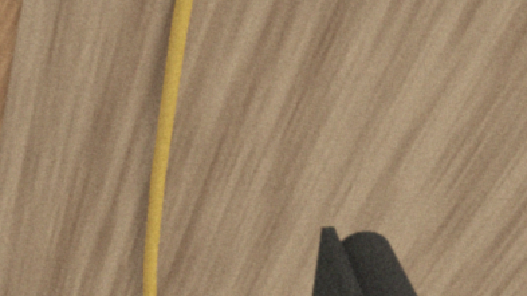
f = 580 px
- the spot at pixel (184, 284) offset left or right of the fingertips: Right by 1 centimeter
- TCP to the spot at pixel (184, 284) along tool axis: 10 centimeters
